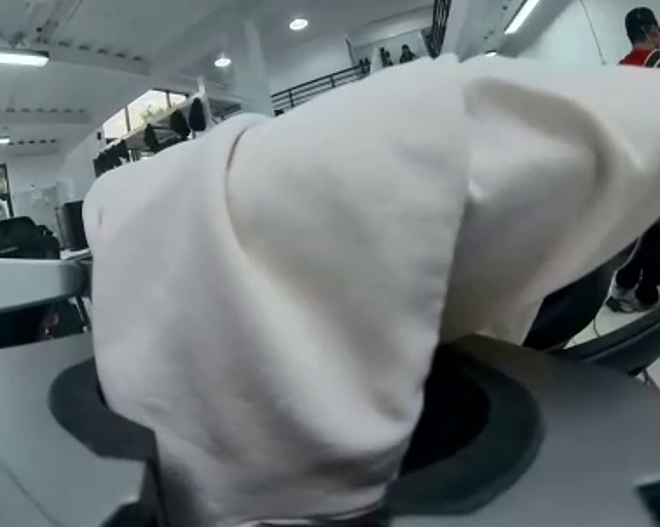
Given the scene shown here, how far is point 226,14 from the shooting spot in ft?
5.444

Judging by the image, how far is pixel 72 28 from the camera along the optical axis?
3.520 ft

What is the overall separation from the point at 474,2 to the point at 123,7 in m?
3.915

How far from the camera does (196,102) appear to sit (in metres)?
1.613

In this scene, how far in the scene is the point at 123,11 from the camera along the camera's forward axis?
1187 mm

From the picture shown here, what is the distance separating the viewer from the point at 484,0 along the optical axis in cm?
199.6

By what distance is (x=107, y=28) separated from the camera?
131.1 cm

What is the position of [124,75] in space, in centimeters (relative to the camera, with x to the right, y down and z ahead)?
(-251.9, -217.4, 207.7)

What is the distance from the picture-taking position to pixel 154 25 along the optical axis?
61.55 inches

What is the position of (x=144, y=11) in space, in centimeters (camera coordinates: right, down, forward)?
(-168.4, -221.6, 130.5)

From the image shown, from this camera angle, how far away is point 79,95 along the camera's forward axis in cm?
222.5

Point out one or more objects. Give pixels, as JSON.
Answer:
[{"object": "cloth", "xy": [330, 271]}]
